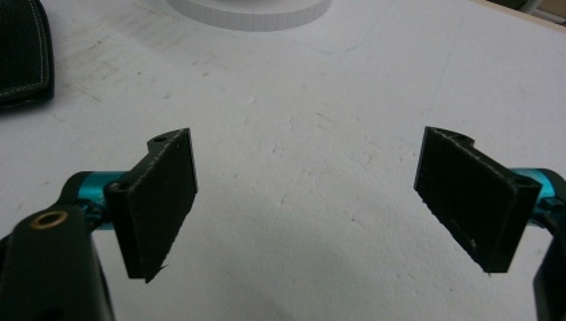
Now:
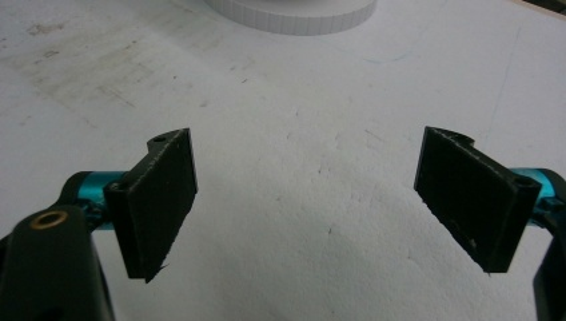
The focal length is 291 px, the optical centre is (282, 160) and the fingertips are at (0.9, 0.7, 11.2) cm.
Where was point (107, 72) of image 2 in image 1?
[73, 71]
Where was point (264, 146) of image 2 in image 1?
[223, 131]
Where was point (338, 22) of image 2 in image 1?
[293, 18]
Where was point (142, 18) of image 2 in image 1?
[106, 19]
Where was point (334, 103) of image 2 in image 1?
[289, 90]
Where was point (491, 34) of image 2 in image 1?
[437, 25]
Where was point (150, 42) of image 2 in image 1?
[114, 42]
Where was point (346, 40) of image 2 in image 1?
[301, 35]
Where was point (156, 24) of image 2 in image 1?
[121, 25]
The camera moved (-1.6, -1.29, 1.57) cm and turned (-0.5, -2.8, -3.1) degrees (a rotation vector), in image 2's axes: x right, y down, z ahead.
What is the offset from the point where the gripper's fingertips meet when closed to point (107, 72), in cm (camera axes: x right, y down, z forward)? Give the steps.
Match in image 1: (73, 71)
Lens distortion: small, but the shift is too small to rely on once the turn is undone
Estimated depth ~ 18.0 cm
Right of the camera = (x - centre x) * depth / focal length = (107 - 282) * 18.0 / 291 = -10.8 cm
Down from the camera = (y - centre y) * depth / focal length = (72 - 160) * 18.0 / 291 = -5.4 cm
Offset = (right, down, depth) - fingertips = (-10.8, -5.4, 18.0) - (0.9, 0.7, 11.2) = (-11.7, -6.1, 6.8) cm
Would the fingertips close on that exact spot? no
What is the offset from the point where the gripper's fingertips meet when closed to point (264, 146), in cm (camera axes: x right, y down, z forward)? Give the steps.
Match in image 1: (223, 131)
Lens distortion: small
Corrected for the turn = (223, 131) rotated by (0.5, 2.8, 3.1) degrees = (239, 126)
Parallax in x = 239 - 264 = -25 px
Pixels from centre = 239 - 282 = -43 px
Depth = (focal length * move right - pixels from centre * move ahead) / parallax = (291 * (-1.6) - (-43) * 1.57) / (-25) = (-465.6 - (-67.51)) / (-25) = -398.09 / (-25) = 15.9 cm
Right of the camera = (x - centre x) * depth / focal length = (264 - 282) * 15.9 / 291 = -1.0 cm
Down from the camera = (y - centre y) * depth / focal length = (146 - 160) * 15.9 / 291 = -0.8 cm
Offset = (right, down, depth) - fingertips = (-1.0, -0.8, 15.9) - (0.9, 0.7, 11.2) = (-1.9, -1.5, 4.7) cm
Would the fingertips close on that exact spot? no
